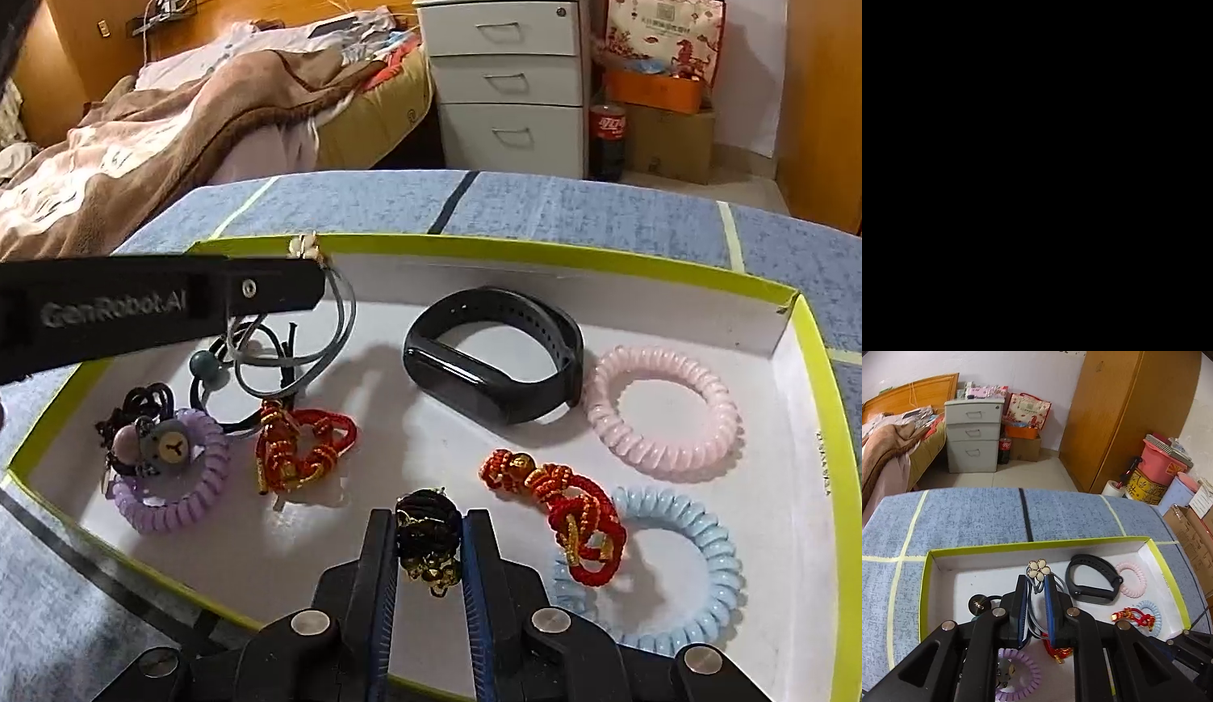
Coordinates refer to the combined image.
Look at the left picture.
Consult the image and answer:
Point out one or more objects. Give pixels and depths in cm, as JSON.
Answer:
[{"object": "black-and-gold charm", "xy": [422, 542], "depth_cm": 11.5}]

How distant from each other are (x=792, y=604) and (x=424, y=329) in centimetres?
15.5

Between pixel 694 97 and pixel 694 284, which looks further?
pixel 694 97

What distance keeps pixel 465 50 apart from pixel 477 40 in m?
0.043

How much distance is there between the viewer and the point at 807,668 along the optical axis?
0.264 ft

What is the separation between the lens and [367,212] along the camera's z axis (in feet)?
0.940

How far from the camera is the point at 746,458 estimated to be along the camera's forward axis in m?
0.137

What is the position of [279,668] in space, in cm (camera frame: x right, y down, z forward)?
(-2.2, 4.6, 5.9)

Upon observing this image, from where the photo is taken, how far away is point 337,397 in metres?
0.181

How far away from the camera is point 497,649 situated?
67 mm

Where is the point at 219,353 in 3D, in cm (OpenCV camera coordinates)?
(-9.2, -0.1, 20.3)

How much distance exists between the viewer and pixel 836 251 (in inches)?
8.17

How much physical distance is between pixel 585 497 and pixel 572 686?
0.167 feet

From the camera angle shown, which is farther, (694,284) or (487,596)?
(694,284)

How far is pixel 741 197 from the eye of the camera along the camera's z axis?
123.1 centimetres

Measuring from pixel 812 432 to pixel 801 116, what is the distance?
4.509 ft

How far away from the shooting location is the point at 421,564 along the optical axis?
11.4cm
